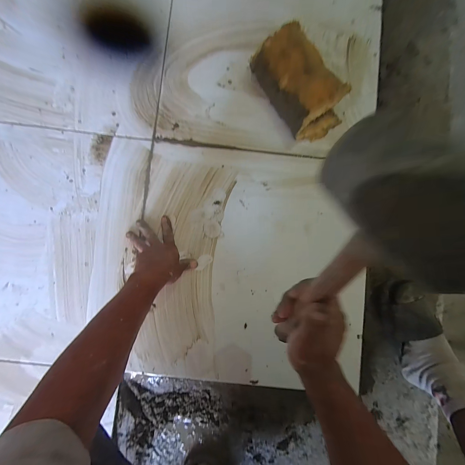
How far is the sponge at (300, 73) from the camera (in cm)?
47.3
